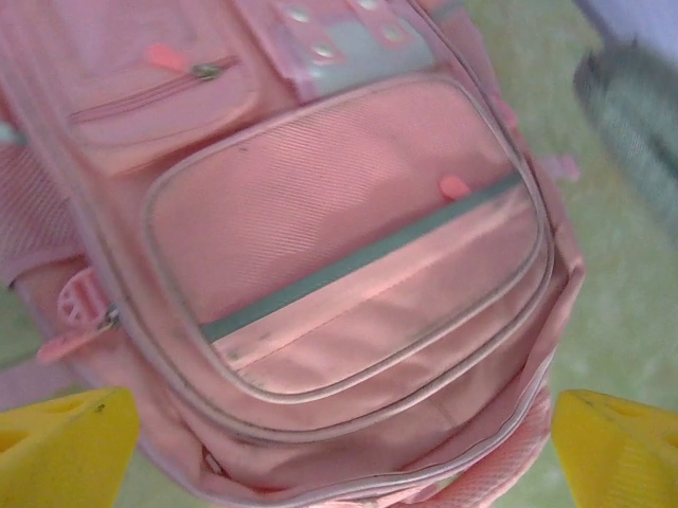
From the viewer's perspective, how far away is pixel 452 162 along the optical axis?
0.849ft

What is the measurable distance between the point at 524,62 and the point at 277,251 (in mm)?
402

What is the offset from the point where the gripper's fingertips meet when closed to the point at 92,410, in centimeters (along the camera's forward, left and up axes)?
(-1.6, 4.8, 0.0)

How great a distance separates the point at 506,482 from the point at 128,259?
0.24 m

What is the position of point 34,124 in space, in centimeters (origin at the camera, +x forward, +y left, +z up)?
(22.8, 16.9, 7.2)

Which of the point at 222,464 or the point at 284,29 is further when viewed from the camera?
the point at 284,29

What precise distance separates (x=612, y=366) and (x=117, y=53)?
44.0 cm

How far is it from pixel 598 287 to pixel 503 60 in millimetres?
260

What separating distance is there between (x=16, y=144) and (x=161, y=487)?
0.687ft

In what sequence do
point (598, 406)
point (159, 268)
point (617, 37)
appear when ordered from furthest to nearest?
point (617, 37) > point (159, 268) > point (598, 406)

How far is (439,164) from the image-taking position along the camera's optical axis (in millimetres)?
257

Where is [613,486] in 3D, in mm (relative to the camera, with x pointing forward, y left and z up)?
(74, -50, -42)

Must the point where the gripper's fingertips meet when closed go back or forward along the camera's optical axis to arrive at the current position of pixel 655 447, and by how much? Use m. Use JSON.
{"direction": "back", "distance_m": 0.030}

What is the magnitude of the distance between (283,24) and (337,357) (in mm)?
213

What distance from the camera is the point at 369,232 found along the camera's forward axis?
234 mm

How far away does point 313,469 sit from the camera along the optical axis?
0.710 ft

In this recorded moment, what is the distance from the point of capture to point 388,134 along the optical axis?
254 mm

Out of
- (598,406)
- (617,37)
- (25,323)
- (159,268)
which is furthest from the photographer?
(617,37)

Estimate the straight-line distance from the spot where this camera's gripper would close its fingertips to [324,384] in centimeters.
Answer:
12.1

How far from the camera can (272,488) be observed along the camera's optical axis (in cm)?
21.2

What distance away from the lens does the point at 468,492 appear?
22.4 cm

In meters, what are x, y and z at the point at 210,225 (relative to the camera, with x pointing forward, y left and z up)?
(0.217, 0.067, 0.014)

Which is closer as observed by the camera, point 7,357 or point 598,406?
point 598,406

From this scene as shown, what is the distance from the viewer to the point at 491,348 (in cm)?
23.4

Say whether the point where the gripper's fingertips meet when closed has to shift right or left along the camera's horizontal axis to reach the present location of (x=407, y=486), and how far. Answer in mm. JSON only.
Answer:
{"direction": "right", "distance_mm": 33}

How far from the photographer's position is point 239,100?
0.24 metres

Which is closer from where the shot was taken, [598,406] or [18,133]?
[598,406]
